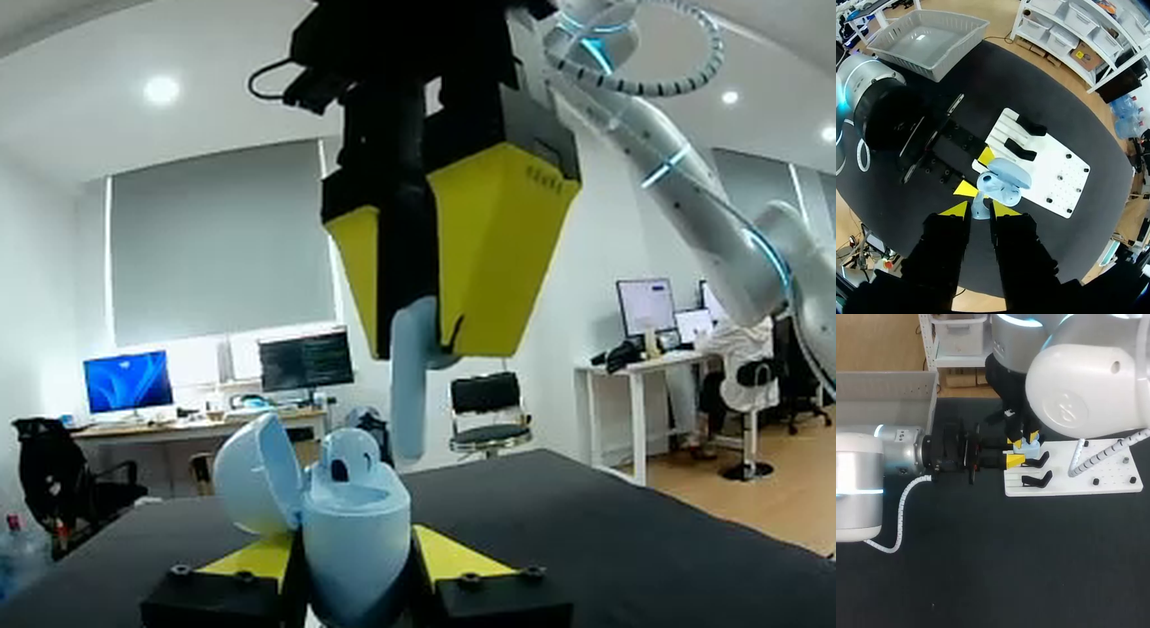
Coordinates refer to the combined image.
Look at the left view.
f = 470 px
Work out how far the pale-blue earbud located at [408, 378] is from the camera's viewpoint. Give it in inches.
3.6 inches
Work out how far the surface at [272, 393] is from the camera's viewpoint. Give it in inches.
97.6 inches
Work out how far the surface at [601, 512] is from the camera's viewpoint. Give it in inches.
16.8 inches
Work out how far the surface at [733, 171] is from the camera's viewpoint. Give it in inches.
130.2 inches
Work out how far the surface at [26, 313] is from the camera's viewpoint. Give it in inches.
79.8 inches
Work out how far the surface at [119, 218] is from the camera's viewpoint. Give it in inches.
102.4 inches
